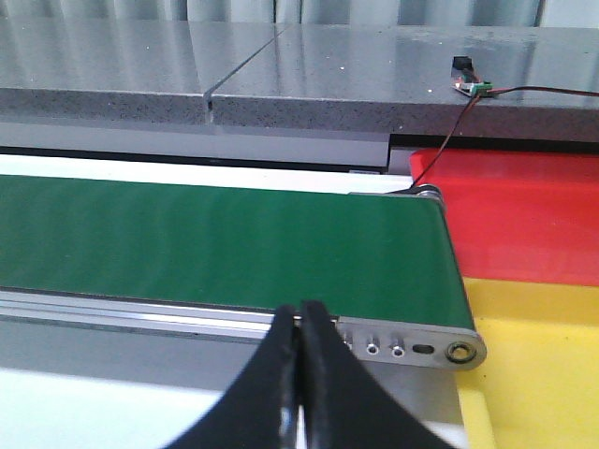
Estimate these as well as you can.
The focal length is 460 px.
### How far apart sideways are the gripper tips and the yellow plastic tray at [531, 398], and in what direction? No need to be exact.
right: 14 cm

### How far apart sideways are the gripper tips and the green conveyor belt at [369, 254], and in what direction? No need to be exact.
right: 4 cm

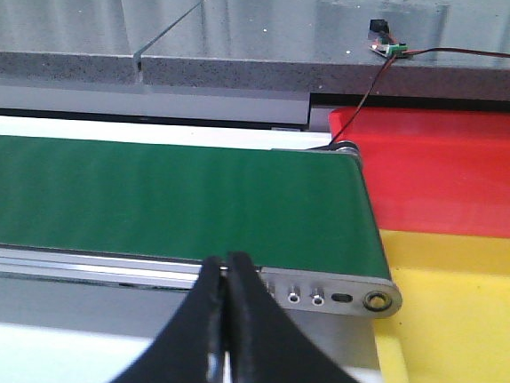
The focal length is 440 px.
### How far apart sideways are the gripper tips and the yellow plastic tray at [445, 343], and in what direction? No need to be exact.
right: 14 cm

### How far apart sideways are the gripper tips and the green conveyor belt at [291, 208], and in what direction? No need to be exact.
right: 4 cm

